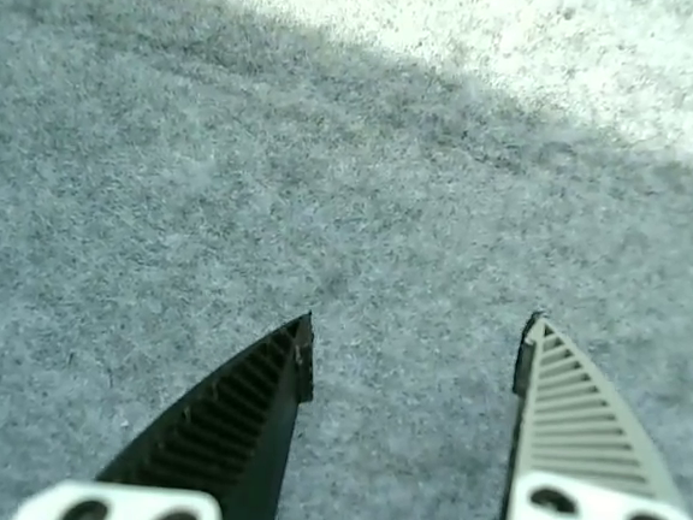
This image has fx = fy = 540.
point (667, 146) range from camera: 151mm
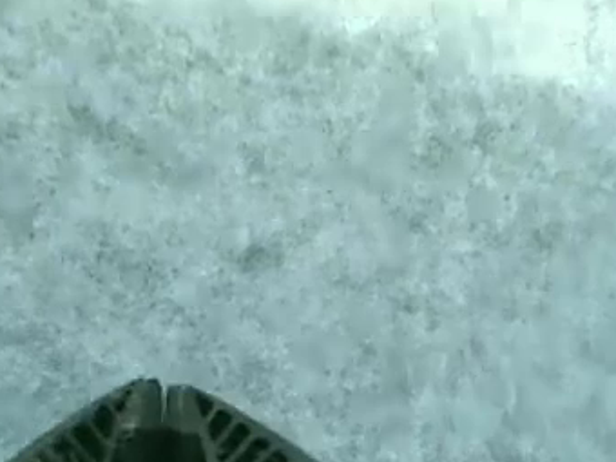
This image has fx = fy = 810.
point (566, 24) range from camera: 198mm
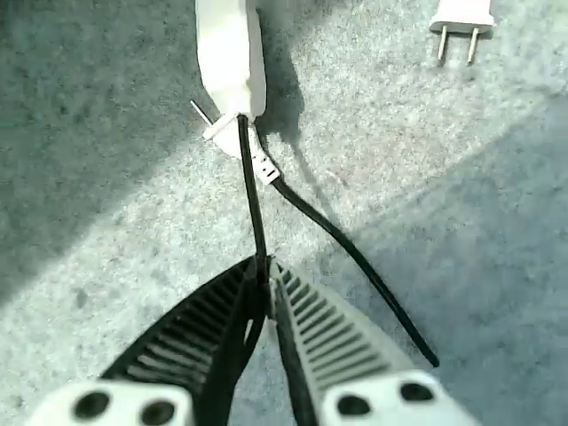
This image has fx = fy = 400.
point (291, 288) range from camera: 114mm
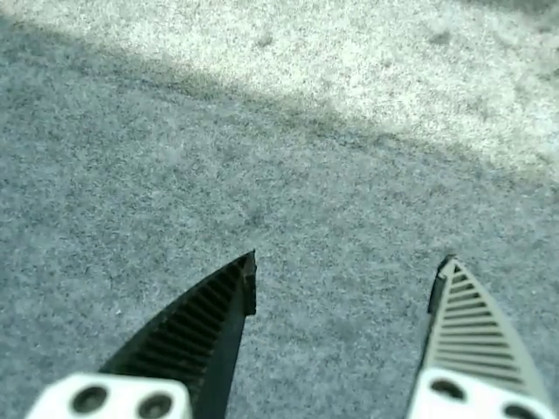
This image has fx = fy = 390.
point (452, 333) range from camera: 91mm
